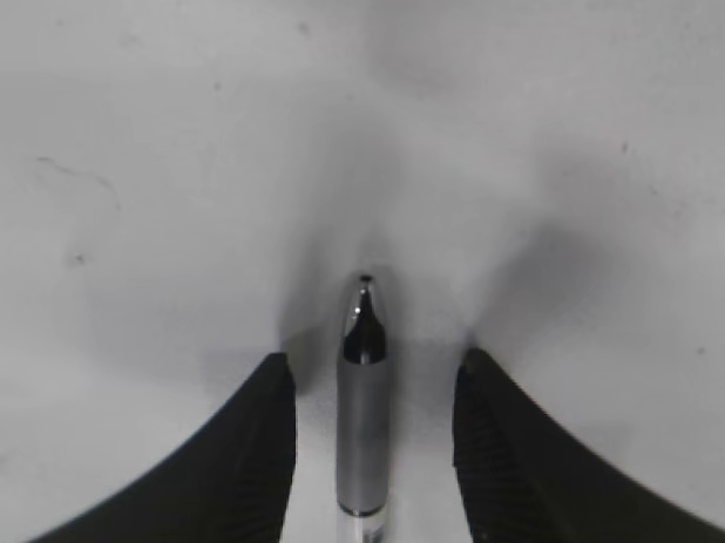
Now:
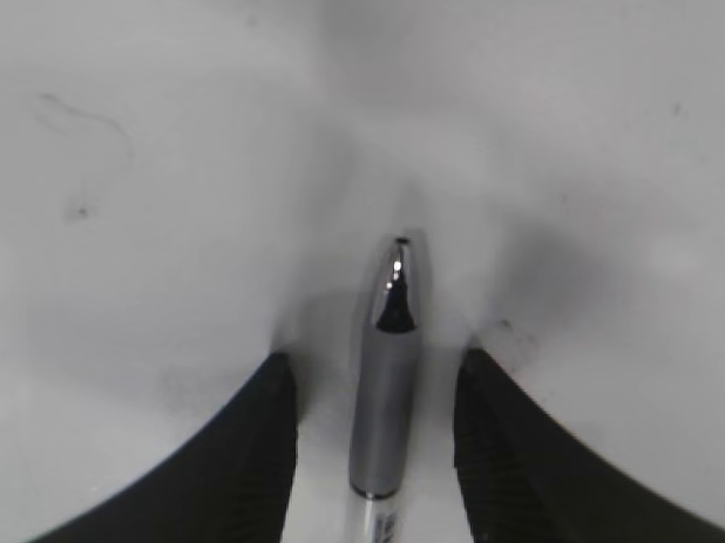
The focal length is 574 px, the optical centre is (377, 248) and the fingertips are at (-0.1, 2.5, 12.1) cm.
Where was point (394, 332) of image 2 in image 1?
[362, 363]
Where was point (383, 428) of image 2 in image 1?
[362, 450]
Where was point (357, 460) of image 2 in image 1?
[341, 480]
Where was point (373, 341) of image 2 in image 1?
[344, 369]
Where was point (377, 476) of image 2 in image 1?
[361, 495]
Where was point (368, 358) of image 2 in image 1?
[342, 382]
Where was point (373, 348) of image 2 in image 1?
[345, 375]
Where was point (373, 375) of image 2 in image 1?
[348, 399]
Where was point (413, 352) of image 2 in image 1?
[386, 378]
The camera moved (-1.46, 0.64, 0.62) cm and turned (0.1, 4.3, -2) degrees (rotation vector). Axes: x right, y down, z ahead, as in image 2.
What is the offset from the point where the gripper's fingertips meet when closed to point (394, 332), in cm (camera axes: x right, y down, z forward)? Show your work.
Match in image 1: (362, 363)
Lens distortion: small
With the camera's turn undone = (362, 363) rotated by (-0.1, -4.3, 2) degrees = (315, 363)
Parallax in x = 315 − 394 = -79 px
Pixels from centre = 315 − 377 = -62 px
Depth = (focal length × move right − pixels from centre × move ahead) / parallax = (574 × (-1.46) − (-62) × 0.62) / (-79) = (-838.04 − (-38.44)) / (-79) = -799.6 / (-79) = 10.1 cm
Right of the camera = (x − centre x) × depth / focal length = (394 − 377) × 10.1 / 574 = 0.3 cm
Down from the camera = (y − centre y) × depth / focal length = (332 − 248) × 10.1 / 574 = 1.5 cm
From the fingertips = (right, down, depth) − fingertips = (0.3, 1.5, 10.1) − (-0.1, 2.5, 12.1) = (0.4, -1.0, -2.0) cm
Between the fingers? maybe
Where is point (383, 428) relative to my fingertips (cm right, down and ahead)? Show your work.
Match in image 1: (362, 450)
Lens distortion: small
With the camera's turn undone = (362, 450) rotated by (-0.1, -4.3, 2) degrees = (312, 451)
Parallax in x = 312 − 383 = -71 px
Pixels from centre = 312 − 377 = -65 px
Depth = (focal length × move right − pixels from centre × move ahead) / parallax = (574 × (-1.46) − (-65) × 0.62) / (-71) = (-838.04 − (-40.3)) / (-71) = -797.74 / (-71) = 11.2 cm
Right of the camera = (x − centre x) × depth / focal length = (383 − 377) × 11.2 / 574 = 0.1 cm
Down from the camera = (y − centre y) × depth / focal length = (428 − 248) × 11.2 / 574 = 3.5 cm
From the fingertips = (right, down, depth) − fingertips = (0.1, 3.5, 11.2) − (-0.1, 2.5, 12.1) = (0.2, 1.0, -0.9) cm
Between the fingers? yes
